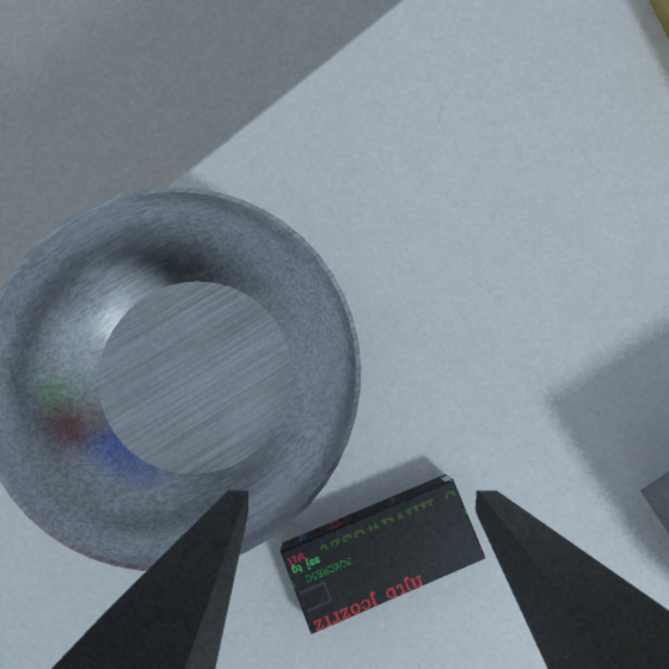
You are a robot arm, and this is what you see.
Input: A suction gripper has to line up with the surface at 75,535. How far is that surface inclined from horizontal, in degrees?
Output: 80°
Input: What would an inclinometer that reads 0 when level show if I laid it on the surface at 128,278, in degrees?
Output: 44°
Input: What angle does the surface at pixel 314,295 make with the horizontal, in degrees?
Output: 58°
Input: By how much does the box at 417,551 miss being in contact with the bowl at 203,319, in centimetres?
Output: 2 cm
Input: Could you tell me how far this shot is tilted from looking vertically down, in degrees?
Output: 7°
